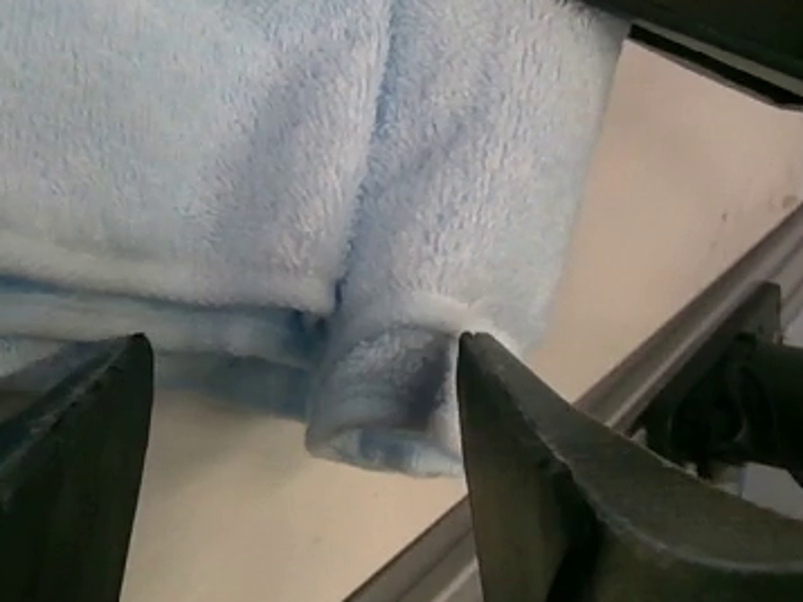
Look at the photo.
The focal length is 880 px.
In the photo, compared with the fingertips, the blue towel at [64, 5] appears higher.
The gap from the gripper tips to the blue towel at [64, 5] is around 6.7 cm.
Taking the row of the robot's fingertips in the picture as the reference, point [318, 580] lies below it.
